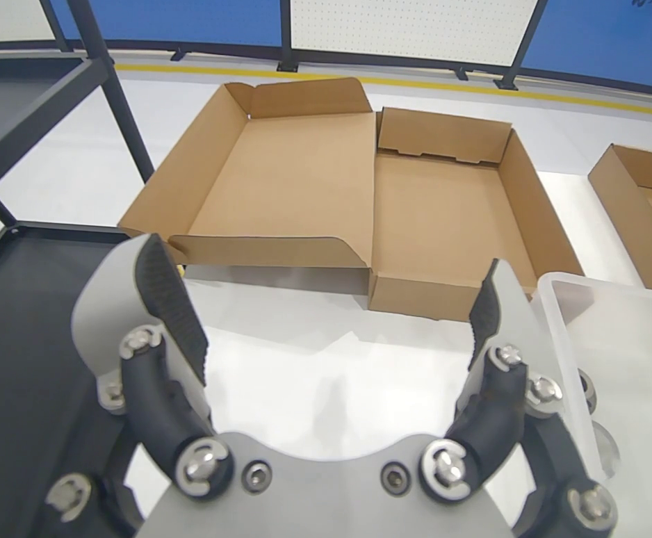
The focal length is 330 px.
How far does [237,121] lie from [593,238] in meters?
0.542

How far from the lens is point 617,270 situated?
1.401 ft

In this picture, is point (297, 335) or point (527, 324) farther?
point (297, 335)

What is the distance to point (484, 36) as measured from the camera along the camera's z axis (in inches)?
73.97

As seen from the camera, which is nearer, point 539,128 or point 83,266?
point 83,266

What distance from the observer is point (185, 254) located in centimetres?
31.5

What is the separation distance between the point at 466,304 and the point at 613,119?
246.3 cm

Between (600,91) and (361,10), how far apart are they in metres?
1.734

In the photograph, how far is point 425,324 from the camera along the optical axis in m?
0.363

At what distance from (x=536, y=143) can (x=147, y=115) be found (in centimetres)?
201.5

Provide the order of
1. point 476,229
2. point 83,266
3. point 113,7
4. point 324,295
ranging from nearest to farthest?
point 324,295, point 476,229, point 83,266, point 113,7

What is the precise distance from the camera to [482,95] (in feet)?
6.604

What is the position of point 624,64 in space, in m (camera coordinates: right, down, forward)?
(1.873, -1.266, 1.918)

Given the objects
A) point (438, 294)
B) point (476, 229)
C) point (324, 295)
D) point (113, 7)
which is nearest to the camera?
point (438, 294)

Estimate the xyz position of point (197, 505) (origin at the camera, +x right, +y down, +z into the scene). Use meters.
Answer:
(-0.023, 0.043, 0.060)

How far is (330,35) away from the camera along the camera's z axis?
1.882 meters

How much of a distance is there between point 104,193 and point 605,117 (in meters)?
2.731

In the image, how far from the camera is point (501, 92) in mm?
2064

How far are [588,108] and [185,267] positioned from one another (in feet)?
8.671

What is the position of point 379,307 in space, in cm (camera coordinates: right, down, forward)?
(5.8, 4.1, 36.3)

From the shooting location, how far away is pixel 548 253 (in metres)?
0.392

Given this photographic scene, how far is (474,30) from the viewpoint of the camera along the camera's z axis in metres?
1.855
